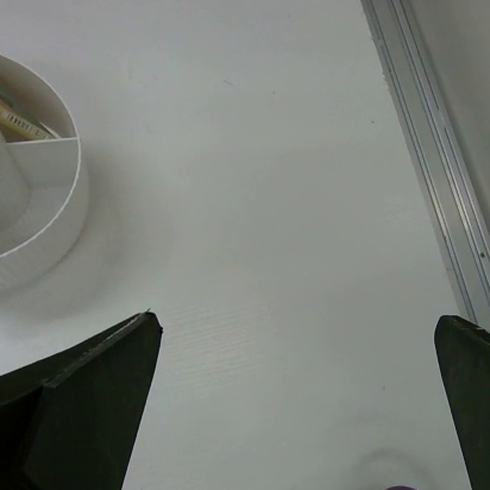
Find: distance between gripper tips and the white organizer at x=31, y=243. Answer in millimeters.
204
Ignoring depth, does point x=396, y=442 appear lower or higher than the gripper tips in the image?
lower
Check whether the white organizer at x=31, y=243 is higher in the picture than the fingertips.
yes
